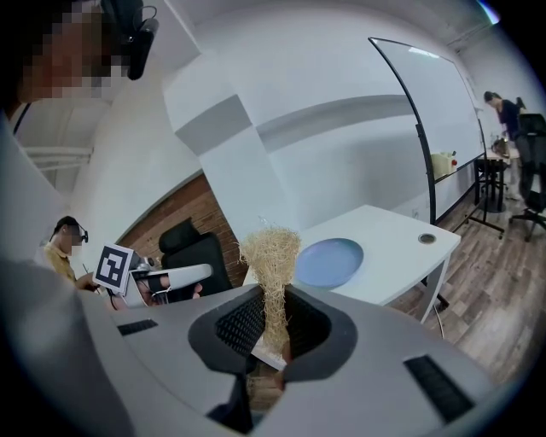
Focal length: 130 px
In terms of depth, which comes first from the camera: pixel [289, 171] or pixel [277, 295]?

pixel [277, 295]

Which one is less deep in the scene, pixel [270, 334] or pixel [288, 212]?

pixel [270, 334]

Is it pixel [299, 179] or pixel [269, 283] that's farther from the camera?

pixel [299, 179]

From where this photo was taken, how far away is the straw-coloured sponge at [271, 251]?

4.0 inches

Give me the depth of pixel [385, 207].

39.5 inches

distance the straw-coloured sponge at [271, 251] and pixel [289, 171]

37.0 inches

